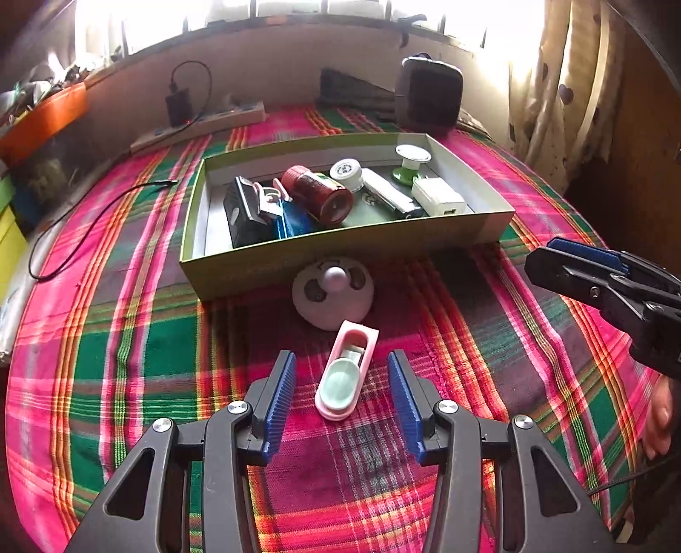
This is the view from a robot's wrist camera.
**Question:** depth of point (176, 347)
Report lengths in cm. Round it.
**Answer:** roughly 13 cm

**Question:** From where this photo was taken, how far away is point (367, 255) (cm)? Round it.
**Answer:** roughly 16 cm

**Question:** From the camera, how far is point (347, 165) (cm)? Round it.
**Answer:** roughly 21 cm

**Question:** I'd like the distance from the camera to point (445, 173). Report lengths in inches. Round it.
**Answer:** roughly 10 in

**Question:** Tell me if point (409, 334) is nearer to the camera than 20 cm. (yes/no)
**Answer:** yes

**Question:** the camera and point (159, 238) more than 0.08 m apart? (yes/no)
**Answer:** yes

